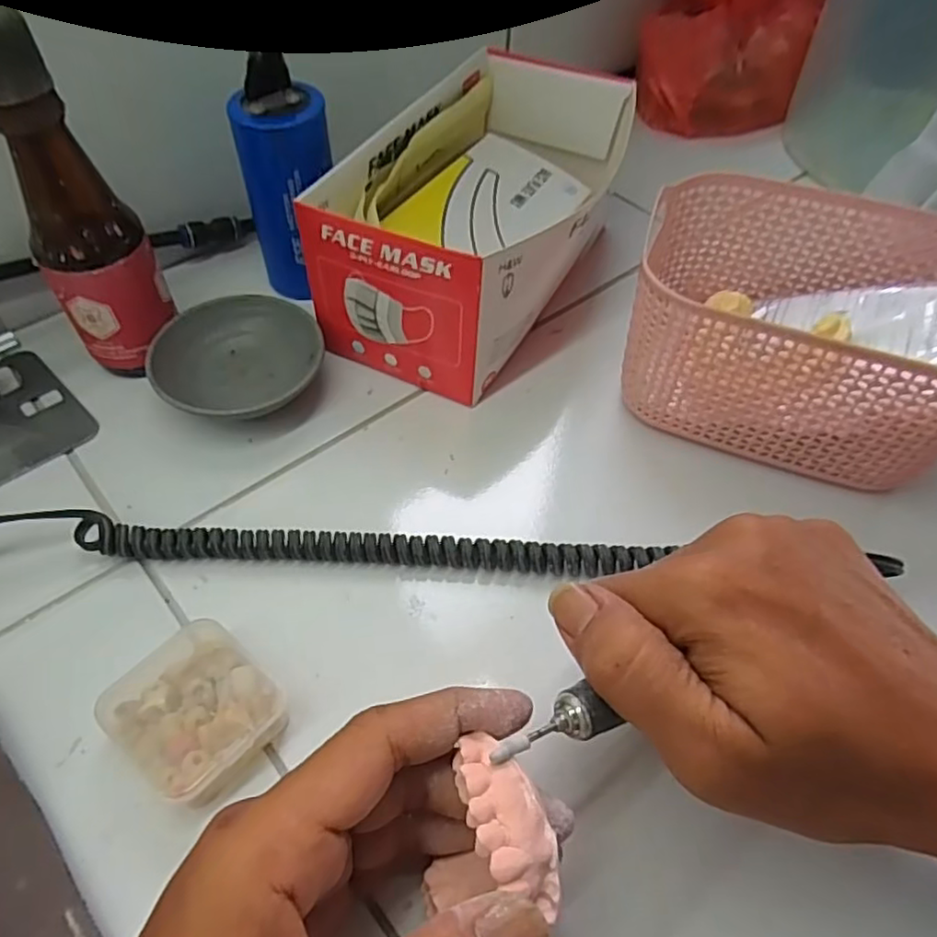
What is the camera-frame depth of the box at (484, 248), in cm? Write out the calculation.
Edge pixels: (561, 66), (354, 361)
Physical size parallel to the image plane ≈ 21.2 cm
Apparent size = √((561 - 354)² + (361 - 66)²) = 360 px
Focal length ≈ 640 px
Depth = focal length · physical size / apparent size = 640 · 21.2 / 360 = 37.7 cm
